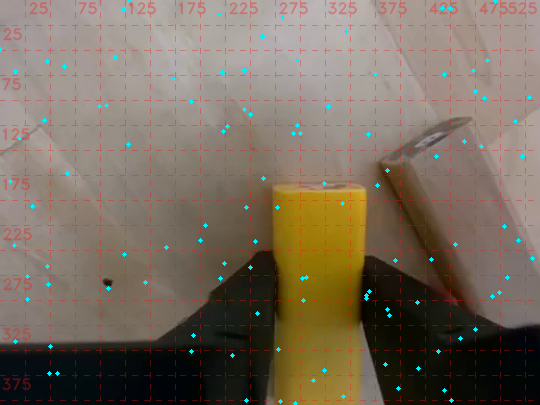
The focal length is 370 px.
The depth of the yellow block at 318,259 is ninety-two millimetres.
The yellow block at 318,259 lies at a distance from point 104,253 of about fifty-nine millimetres.
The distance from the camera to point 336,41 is ninety-six millimetres.
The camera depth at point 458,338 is fifty-nine millimetres.
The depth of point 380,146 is one hundred two millimetres.
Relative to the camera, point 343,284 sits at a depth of ninety-three millimetres.
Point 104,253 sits one hundred two millimetres from the camera.
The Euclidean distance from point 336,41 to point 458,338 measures seventy-six millimetres.
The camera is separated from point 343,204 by ninety millimetres.
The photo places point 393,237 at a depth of one hundred six millimetres.
